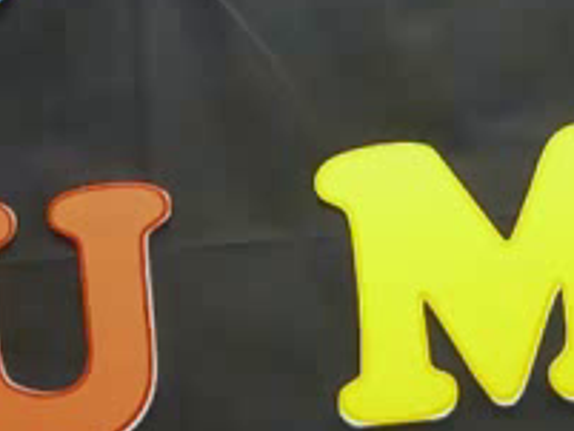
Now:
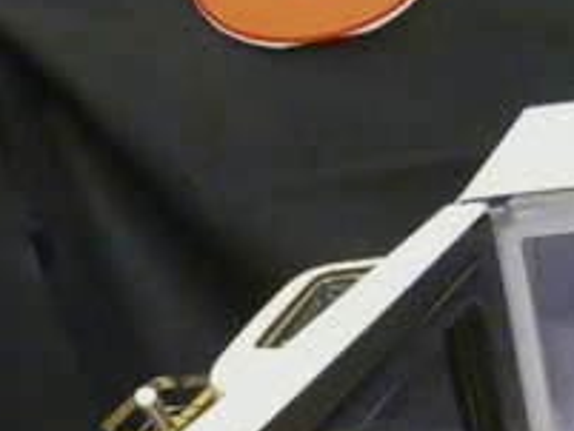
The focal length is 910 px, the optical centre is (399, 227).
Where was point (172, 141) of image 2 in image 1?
out of view
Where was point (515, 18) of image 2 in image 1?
out of view
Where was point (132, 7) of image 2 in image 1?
out of view
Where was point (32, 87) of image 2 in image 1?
out of view
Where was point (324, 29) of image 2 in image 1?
out of view
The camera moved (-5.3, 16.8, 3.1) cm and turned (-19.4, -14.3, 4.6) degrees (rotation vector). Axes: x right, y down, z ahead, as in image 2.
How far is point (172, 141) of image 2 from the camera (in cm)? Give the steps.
Same point in image 1: out of view, so can't triangulate
Depth: about 87.6 cm
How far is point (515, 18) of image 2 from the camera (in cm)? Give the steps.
Same point in image 1: out of view, so can't triangulate
Depth: about 79.4 cm
